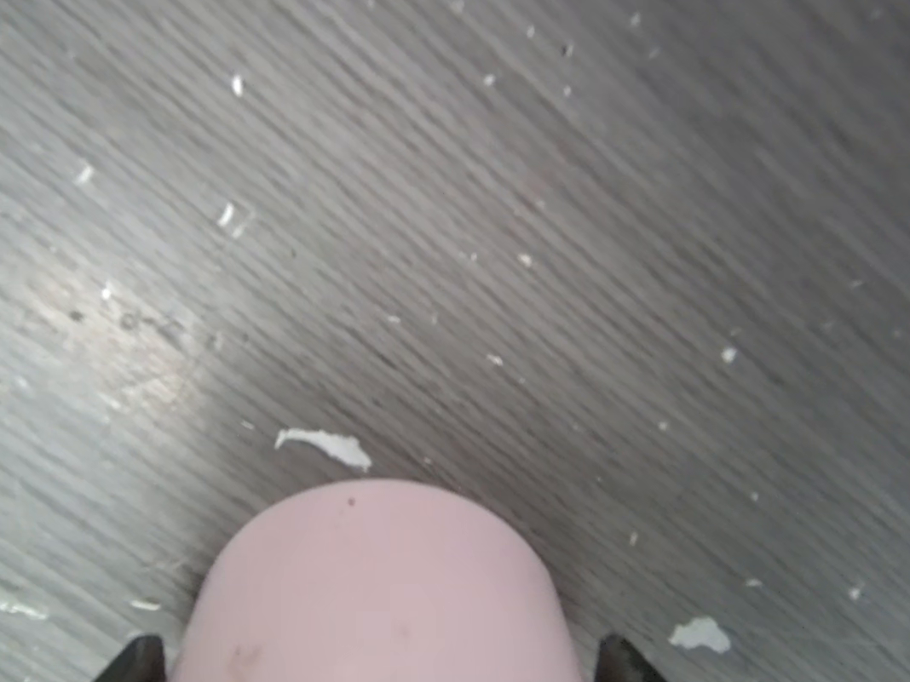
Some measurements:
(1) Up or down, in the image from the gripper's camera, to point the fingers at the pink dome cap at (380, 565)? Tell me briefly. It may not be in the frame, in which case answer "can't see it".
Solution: Nudge it up.
